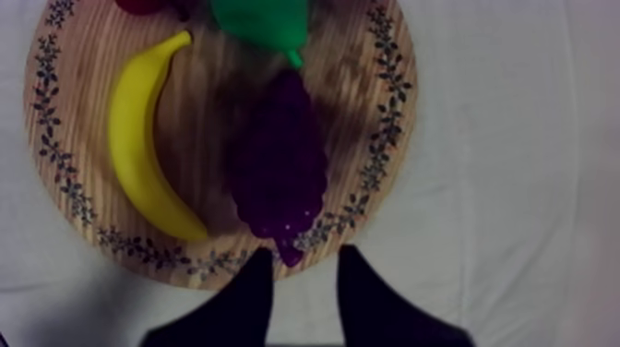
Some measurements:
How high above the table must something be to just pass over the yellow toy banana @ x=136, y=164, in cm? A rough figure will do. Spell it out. four centimetres
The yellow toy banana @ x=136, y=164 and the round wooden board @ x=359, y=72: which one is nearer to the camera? the yellow toy banana
